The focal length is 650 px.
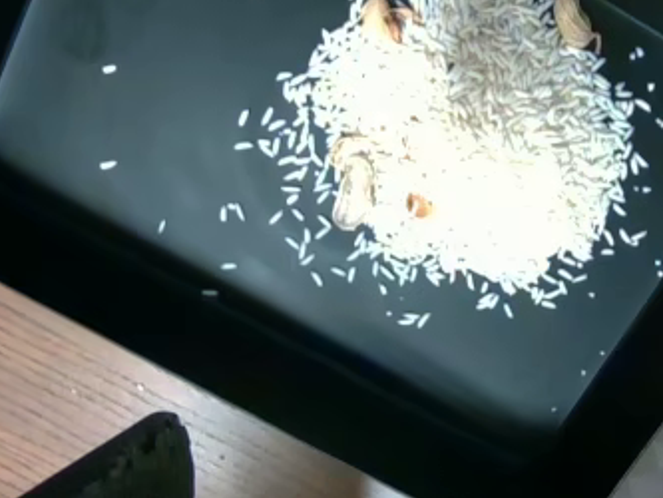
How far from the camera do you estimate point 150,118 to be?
0.799 feet

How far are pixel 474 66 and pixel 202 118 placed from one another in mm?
99

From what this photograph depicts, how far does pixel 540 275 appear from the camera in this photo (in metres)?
0.233

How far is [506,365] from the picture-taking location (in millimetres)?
246

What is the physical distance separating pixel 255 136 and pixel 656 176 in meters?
0.144

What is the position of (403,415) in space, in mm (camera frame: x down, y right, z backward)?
(65, 29, -255)

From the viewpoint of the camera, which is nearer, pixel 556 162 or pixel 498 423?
pixel 556 162

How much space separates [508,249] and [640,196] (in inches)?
2.01

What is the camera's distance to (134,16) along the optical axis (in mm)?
235

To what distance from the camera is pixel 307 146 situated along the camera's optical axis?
23.5 cm

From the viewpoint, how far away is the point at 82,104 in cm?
24.7

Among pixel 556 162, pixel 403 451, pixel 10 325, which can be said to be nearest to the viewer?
pixel 556 162

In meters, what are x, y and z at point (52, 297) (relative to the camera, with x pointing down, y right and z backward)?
(0.016, -0.090, -0.228)

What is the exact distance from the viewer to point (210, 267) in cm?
25.5

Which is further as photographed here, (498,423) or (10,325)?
(10,325)

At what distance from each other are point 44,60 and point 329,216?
0.116 meters

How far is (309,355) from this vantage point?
25.7 centimetres

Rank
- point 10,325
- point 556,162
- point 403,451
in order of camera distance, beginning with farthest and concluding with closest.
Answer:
point 10,325
point 403,451
point 556,162

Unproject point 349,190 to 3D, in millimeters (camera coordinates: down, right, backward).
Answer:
(-21, 7, -235)

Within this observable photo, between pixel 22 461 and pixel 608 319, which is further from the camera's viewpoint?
pixel 22 461

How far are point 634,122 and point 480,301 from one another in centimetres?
8.6

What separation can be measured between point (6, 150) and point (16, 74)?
2.9 cm

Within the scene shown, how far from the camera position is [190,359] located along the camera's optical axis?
0.232 meters
